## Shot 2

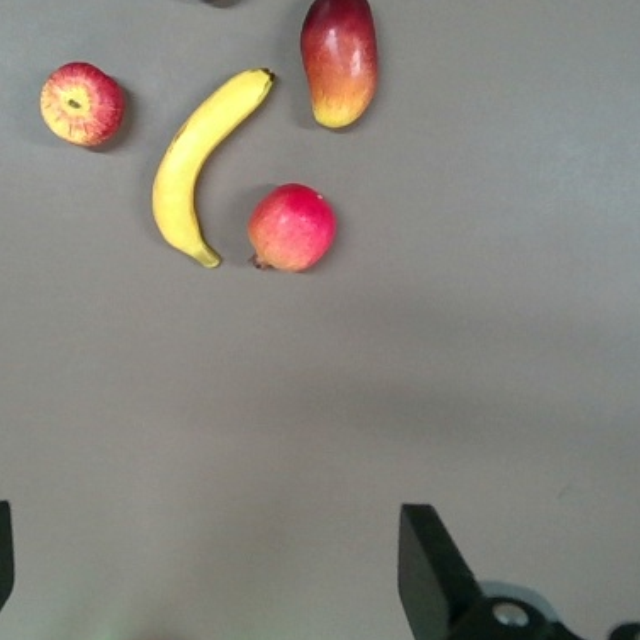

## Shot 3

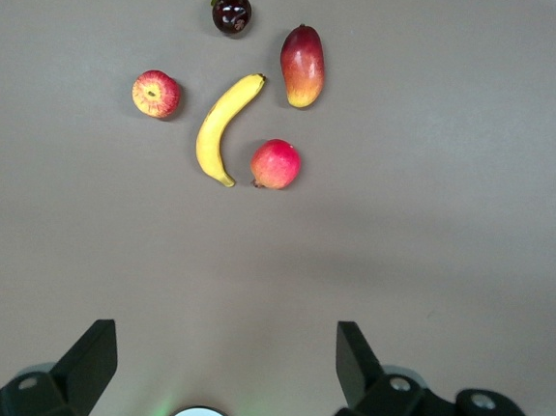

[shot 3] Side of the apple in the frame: left.
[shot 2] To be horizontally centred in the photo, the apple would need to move right.
